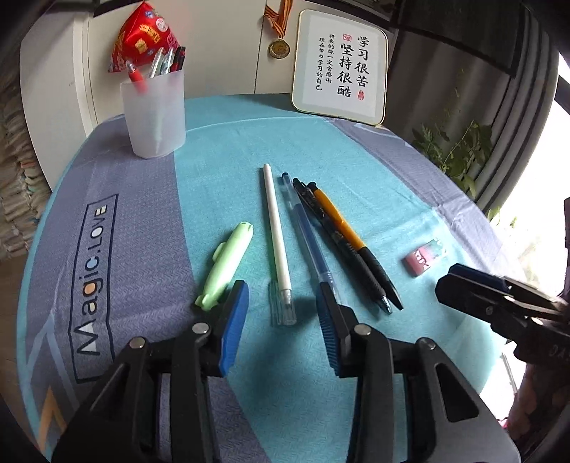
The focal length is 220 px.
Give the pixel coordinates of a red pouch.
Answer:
[144, 36]

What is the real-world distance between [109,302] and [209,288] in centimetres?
7.2

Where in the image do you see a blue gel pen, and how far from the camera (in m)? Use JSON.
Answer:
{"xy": [307, 228], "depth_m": 0.162}

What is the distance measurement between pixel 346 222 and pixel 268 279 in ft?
0.247

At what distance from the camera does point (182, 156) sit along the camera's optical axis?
211 mm

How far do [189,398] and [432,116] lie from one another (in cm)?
92.2

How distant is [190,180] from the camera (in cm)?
18.6

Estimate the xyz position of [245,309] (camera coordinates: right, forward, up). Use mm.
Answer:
(-21, 109, -40)

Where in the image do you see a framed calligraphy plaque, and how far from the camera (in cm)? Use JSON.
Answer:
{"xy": [340, 66], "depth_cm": 31.4}

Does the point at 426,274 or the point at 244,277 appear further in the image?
the point at 426,274

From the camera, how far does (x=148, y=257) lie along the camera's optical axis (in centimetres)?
12.7

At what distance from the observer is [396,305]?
12.5cm

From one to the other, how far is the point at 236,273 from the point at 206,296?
0.029 meters

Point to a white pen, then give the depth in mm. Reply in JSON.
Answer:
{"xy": [275, 230], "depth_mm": 154}

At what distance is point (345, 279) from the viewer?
0.462ft

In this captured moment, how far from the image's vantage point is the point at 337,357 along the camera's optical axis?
0.225ft

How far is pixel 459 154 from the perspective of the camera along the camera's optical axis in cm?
49.8

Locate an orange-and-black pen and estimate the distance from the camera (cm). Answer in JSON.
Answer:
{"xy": [351, 235], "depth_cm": 15.7}

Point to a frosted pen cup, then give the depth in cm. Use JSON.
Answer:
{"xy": [154, 112], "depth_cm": 17.0}

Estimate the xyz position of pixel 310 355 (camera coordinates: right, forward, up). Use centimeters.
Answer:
(1.3, 10.5, -6.7)

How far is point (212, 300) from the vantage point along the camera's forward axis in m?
0.110

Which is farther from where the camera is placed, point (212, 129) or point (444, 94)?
point (444, 94)

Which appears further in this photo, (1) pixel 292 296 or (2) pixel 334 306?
(1) pixel 292 296
